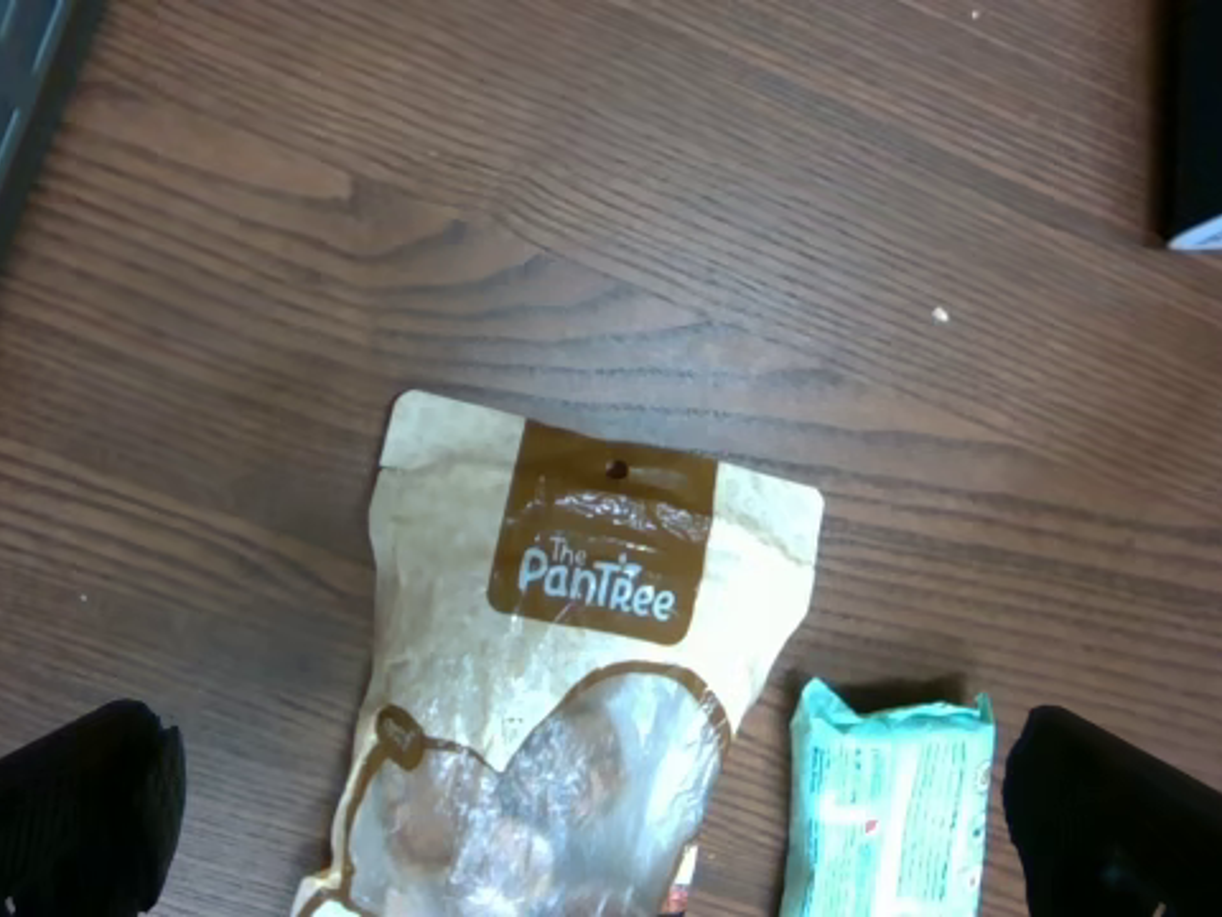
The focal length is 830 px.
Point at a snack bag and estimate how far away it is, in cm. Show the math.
Position in the image: (596, 564)
Endpoints: (376, 657), (733, 725)
Size in pixels = sqrt((733 - 376)**2 + (725 - 657)**2) = 363 px
Actual size ~ 12.5 cm
Distance from the camera = focal length * actual size / size in pixels = 830 * 12.5 / 363 = 28.6 cm
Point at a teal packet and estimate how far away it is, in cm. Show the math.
Position in the image: (889, 767)
Endpoints: (792, 798), (986, 810)
Size in pixels = sqrt((986 - 792)**2 + (810 - 798)**2) = 194 px
Actual size ~ 7.0 cm
Distance from the camera = focal length * actual size / size in pixels = 830 * 7.0 / 194 = 29.9 cm
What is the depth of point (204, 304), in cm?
27.7
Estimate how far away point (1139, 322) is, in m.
0.322
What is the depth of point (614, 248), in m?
0.293
